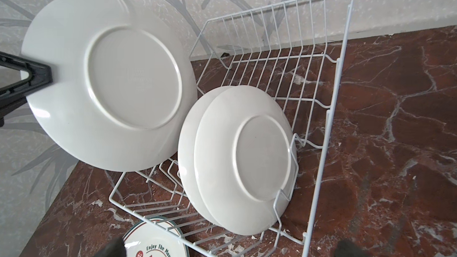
Operator: The gripper should point straight at the round white plate seen at [114, 105]. How far must it move in each in-plane direction?
Robot: Left by 0.114 m, up by 0.007 m.
Operator: In this picture, the plain-backed round plate seen at [243, 157] is left of the gripper or right?
Robot: Right.
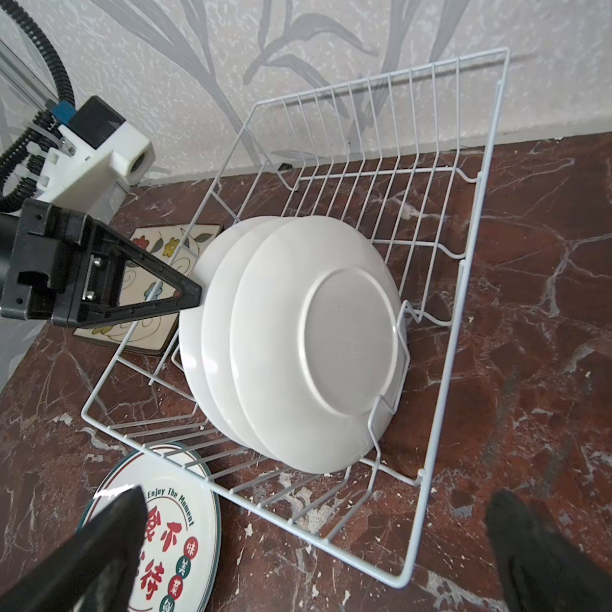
Operator: In this picture, the plain-backed round plate seen at [217, 315] is left of the gripper or right?
Robot: Left.
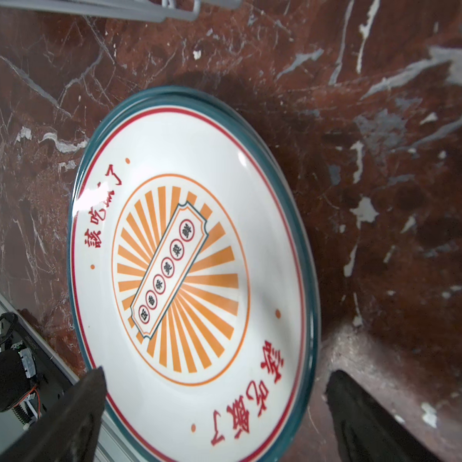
Operator: In this picture, the round white plate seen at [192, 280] is left of the gripper or right?
Robot: Left.
